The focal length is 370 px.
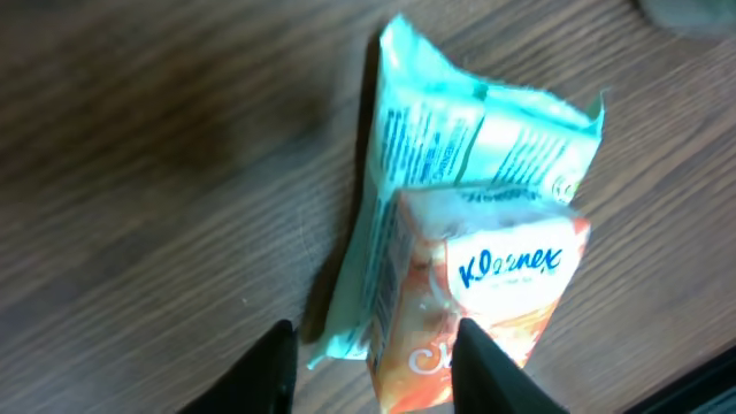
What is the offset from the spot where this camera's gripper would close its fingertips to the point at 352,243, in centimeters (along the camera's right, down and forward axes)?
(-0.5, -2.1, 4.5)

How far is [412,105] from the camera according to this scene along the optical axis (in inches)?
3.84

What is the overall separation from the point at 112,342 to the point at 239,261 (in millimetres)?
57

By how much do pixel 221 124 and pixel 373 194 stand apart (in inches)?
2.02

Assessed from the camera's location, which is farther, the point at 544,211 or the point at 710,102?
the point at 710,102

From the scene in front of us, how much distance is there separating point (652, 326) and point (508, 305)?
0.193 meters

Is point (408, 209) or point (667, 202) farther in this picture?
point (667, 202)

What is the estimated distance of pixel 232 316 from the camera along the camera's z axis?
14.6cm

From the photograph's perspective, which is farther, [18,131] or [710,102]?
[710,102]

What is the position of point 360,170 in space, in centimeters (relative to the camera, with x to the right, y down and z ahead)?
(-0.3, -1.3, 13.2)

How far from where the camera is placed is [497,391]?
6.1 centimetres

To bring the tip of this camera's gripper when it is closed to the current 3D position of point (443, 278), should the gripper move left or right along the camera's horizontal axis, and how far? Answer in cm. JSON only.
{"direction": "right", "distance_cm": 1.9}

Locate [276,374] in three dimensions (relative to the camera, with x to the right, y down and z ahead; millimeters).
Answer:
(-18, 33, 73)

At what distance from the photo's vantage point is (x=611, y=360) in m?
0.231

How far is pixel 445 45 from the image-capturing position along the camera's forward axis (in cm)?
12.0

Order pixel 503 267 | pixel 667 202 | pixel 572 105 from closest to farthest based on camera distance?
pixel 503 267
pixel 572 105
pixel 667 202

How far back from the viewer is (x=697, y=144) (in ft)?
0.553

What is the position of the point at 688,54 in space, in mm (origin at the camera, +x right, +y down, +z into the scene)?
(126, -61, 146)

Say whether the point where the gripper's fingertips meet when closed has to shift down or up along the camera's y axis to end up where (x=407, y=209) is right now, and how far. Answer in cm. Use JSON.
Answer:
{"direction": "up", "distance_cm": 3.3}

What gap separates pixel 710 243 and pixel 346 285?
0.208m

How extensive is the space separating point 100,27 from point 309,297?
0.110 metres

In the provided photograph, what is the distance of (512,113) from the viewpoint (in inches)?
4.09

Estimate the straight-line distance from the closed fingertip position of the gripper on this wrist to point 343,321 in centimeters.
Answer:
4.3

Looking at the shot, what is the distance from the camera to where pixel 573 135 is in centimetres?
10.9

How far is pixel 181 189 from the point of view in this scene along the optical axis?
11.9cm

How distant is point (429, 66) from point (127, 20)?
3.18 inches

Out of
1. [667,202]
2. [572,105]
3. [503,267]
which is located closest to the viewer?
[503,267]
